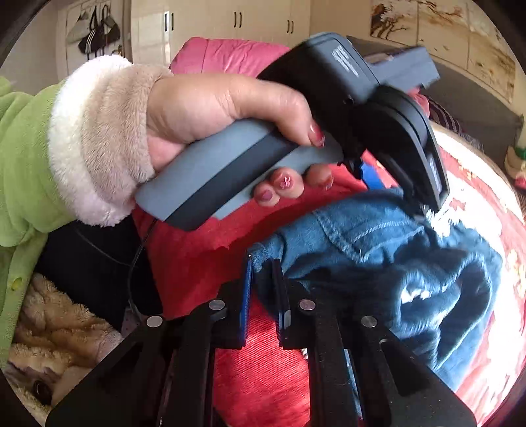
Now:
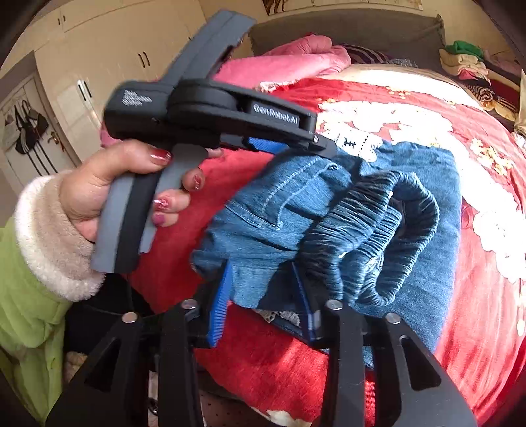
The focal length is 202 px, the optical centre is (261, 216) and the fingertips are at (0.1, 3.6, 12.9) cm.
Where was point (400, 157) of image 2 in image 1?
[468, 242]
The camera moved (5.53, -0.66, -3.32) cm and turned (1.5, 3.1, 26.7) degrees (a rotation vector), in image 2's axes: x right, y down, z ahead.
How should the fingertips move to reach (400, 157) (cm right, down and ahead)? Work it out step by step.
Match in image 1: (468, 242)
Lens distortion: too large to triangulate
Depth ≈ 16.9 cm
Right of the camera ≈ 14.7 cm
Down from the camera ≈ -6.2 cm
From the fingertips = (right, down, depth) − fingertips = (14.7, -6.2, 16.9) − (0.1, 3.6, 12.9) = (14.6, -9.8, 4.0) cm
Between the fingers? no
